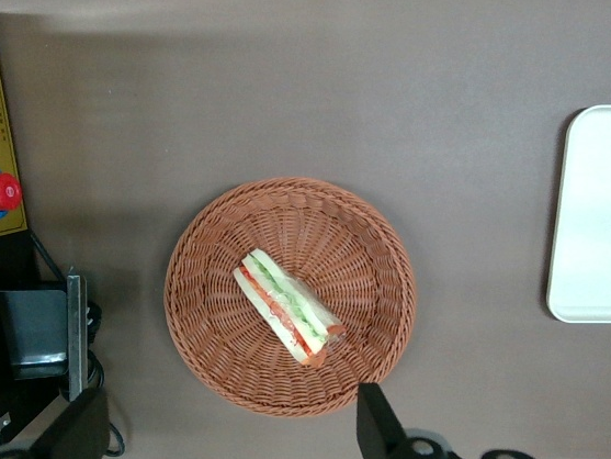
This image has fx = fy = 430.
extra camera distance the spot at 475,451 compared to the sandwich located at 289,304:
13.0 cm.
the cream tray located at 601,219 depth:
52.8 cm.
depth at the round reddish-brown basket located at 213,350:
52.9 cm.
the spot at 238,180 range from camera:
52.5 cm.
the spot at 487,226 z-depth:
53.4 cm.
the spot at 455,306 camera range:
55.0 cm.
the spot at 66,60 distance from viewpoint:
50.4 cm.
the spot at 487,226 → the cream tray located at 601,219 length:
13.6 cm.
